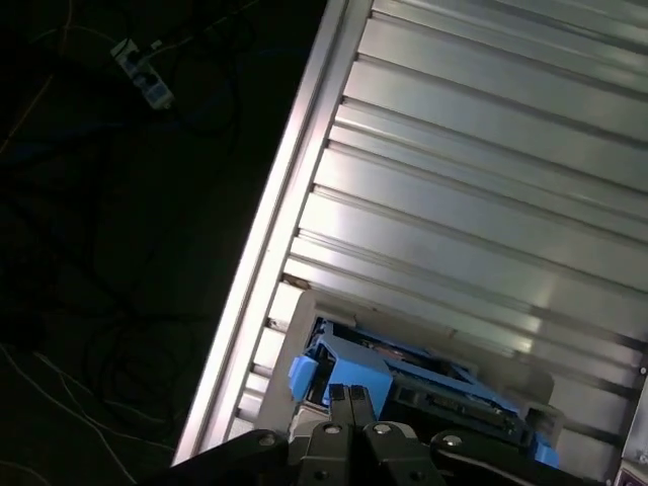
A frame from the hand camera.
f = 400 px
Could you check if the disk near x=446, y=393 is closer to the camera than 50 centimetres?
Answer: yes
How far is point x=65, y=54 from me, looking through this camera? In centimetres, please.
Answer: 119.7
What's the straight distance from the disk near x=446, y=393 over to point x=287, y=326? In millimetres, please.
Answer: 174
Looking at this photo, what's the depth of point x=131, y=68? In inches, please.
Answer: 46.6
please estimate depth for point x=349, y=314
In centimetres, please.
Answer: 31.7
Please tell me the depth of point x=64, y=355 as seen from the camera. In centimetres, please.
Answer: 118.7
